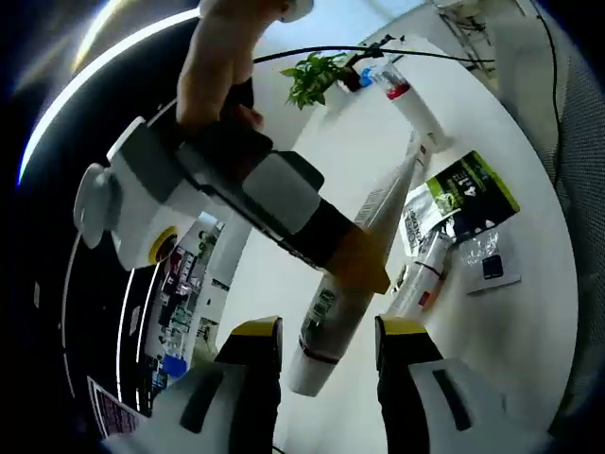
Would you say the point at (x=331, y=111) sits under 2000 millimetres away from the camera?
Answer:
Yes
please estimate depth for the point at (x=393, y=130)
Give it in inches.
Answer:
16.0 inches
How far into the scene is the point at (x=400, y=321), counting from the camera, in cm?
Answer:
9.2 centimetres
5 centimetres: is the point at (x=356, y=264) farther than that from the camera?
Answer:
Yes
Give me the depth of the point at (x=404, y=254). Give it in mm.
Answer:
249 millimetres
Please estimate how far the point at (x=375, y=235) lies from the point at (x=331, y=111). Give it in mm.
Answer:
1185 millimetres
